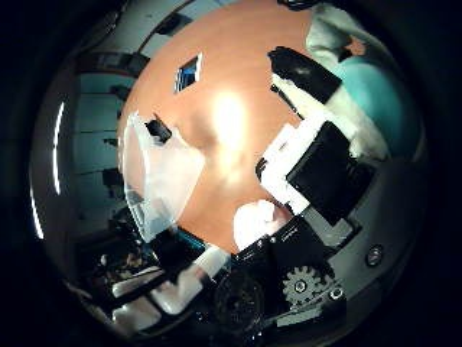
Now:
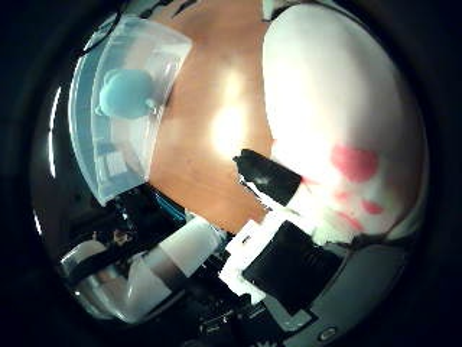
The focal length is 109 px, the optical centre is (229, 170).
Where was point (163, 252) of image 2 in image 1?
[197, 265]
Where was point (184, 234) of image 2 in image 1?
[207, 255]
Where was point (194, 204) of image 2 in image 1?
[212, 239]
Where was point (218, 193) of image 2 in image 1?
[226, 235]
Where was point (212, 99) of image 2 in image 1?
[221, 199]
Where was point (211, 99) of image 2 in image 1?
[221, 199]
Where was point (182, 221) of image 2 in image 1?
[201, 249]
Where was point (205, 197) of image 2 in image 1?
[219, 236]
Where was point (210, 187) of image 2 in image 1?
[222, 232]
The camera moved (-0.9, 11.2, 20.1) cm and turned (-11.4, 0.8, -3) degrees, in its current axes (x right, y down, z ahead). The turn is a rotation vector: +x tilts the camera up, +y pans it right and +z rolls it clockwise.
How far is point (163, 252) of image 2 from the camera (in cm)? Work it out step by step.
Match in image 1: (197, 265)
Lens distortion: too large to triangulate
Estimated depth ≈ 15.2 cm
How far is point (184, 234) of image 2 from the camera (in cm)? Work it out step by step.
Match in image 1: (207, 255)
Lens distortion: too large to triangulate
Estimated depth ≈ 20.0 cm
